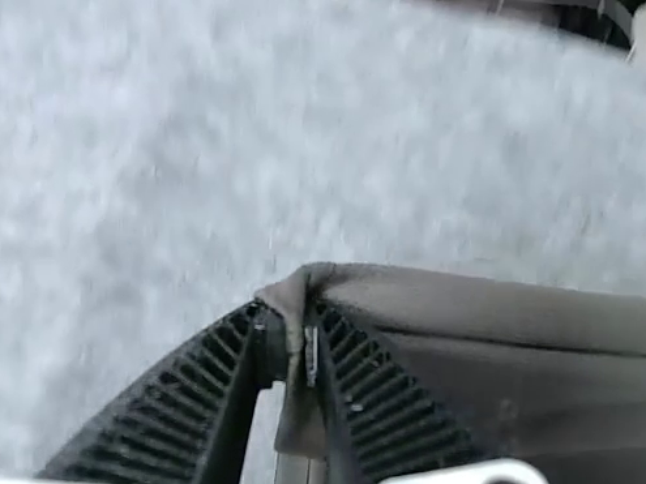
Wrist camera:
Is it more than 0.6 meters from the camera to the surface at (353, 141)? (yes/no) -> no
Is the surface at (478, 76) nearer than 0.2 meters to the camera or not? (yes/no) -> no
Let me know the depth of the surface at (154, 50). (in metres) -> 0.272 meters
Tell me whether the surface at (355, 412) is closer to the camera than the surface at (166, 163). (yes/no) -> yes
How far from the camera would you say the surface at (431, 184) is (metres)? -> 0.265 meters
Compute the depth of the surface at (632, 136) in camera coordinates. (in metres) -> 0.277 meters
